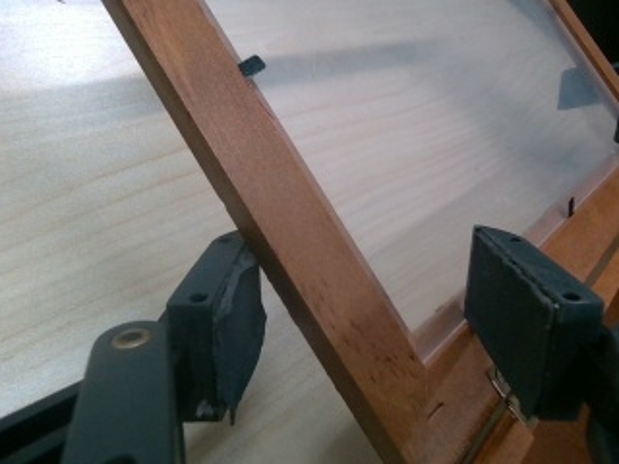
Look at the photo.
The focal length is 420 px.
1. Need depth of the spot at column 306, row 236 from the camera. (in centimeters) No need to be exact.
Maybe 9 centimeters.
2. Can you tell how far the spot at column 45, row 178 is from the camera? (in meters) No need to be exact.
Maybe 0.14 meters.
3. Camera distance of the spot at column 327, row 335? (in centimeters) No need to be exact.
The spot at column 327, row 335 sits about 8 centimeters away.
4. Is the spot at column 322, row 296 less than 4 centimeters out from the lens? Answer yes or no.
no
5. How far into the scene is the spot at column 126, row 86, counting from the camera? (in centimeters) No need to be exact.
The camera is 18 centimeters from the spot at column 126, row 86.
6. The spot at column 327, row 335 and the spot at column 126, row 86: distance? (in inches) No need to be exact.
They're about 6 inches apart.
